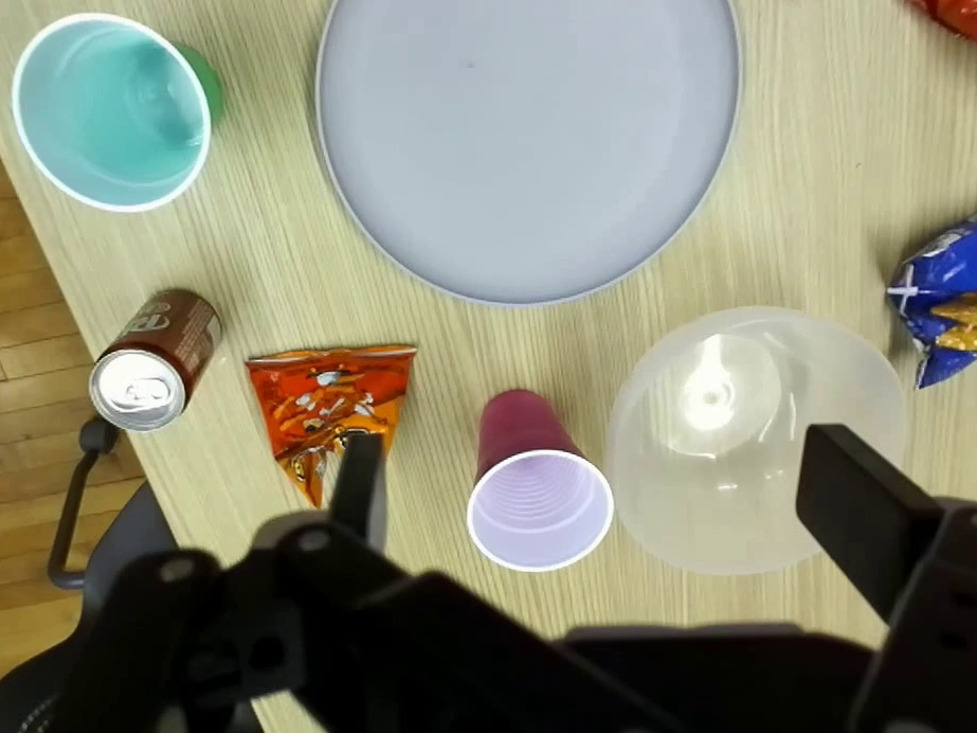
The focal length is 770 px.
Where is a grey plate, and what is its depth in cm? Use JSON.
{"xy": [526, 139], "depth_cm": 50.2}
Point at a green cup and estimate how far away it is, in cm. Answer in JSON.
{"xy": [113, 118], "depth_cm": 45.1}
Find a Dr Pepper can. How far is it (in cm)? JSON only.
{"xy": [172, 334], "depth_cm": 46.9}
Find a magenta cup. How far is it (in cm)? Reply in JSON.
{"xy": [529, 437], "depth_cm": 49.3}
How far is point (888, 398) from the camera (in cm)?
51.0
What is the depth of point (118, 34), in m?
0.396
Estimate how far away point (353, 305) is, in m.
0.548
